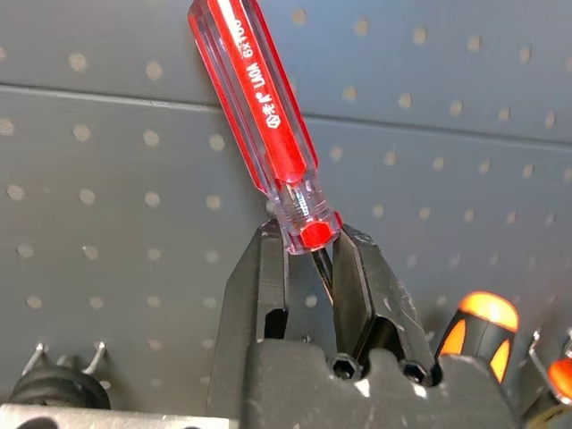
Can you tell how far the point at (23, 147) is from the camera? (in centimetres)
About 12.9 centimetres
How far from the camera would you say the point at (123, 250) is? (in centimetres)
About 14.9 centimetres
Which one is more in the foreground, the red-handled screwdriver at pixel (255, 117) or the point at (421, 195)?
The red-handled screwdriver at pixel (255, 117)
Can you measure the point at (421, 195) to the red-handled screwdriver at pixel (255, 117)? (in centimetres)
About 9.6 centimetres
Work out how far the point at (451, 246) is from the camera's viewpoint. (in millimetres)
About 176 millimetres
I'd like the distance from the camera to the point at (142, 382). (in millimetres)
About 174 millimetres
